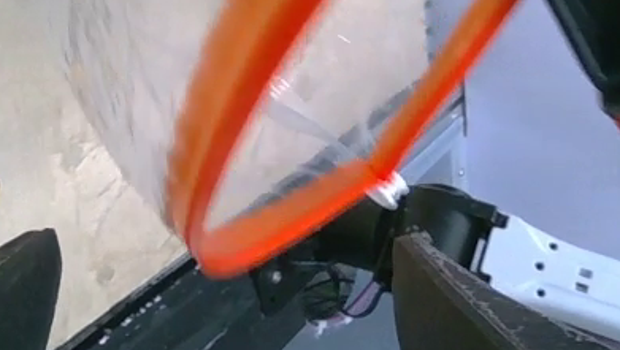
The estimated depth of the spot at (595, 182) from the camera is 30.3 in.
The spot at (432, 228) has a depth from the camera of 20.0 in.
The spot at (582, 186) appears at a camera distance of 30.6 in.
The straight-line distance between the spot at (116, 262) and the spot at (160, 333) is 2.7 in.
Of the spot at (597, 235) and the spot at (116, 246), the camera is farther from the spot at (597, 235).
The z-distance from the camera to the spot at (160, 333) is 18.2 in.
